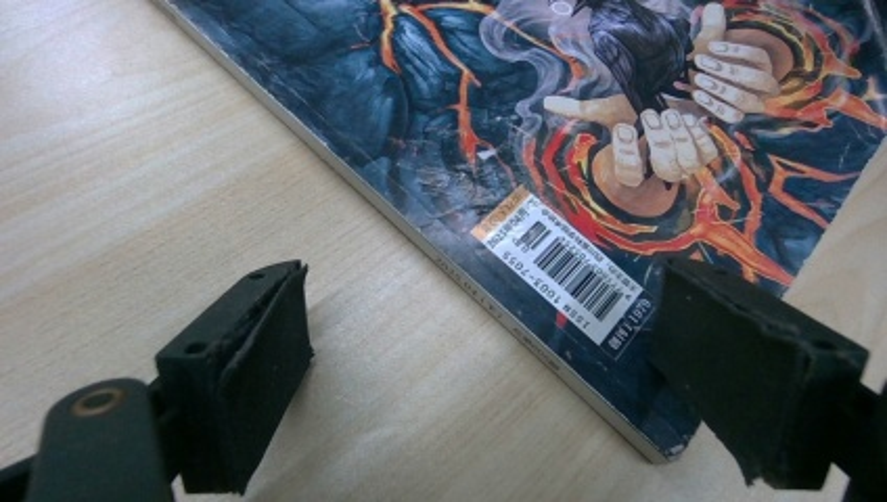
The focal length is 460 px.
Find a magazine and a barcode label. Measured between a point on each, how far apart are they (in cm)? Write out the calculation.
Magazine: at (580, 139), depth ≈ 12.7 cm
Barcode label: at (528, 235), depth ≈ 11.3 cm
Difference across the image ≈ 3.2 cm
Depth difference = 12.7 − 11.3 = 1.4 cm
Distance = √(difference across the image² + depth difference²) = √(3.2² + 1.4²) = 3.5 cm
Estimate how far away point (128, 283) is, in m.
0.11
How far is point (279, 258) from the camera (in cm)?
11.2
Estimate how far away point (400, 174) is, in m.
0.12
